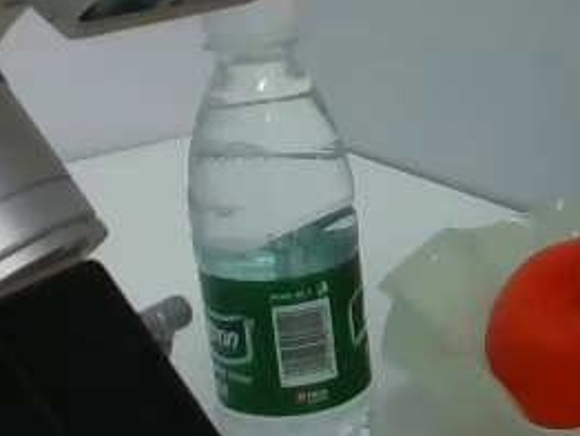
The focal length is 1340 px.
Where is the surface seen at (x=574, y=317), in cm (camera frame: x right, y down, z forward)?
(10.6, 3.7, 49.1)

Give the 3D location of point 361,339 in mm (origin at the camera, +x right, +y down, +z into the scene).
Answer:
(26, 45, 496)

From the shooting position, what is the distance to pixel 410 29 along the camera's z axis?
2.703 feet

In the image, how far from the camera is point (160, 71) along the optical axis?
3.273ft

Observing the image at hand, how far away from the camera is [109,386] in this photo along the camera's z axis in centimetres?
30.0

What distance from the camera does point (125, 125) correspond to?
995 mm

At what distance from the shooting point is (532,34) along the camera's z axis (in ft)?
2.36

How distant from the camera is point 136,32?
982 millimetres

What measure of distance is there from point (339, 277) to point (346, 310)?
0.01m

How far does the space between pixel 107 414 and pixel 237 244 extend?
17.8 centimetres

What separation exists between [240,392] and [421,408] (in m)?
0.09

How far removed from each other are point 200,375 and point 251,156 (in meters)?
0.17

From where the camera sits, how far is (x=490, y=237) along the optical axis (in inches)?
22.63

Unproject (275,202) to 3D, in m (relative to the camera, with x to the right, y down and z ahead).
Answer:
(-0.005, -0.005, 0.465)

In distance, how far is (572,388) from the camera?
0.49m

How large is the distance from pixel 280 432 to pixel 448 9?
0.37 meters

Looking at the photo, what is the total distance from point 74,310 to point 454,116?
1.726 feet

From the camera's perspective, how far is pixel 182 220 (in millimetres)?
824
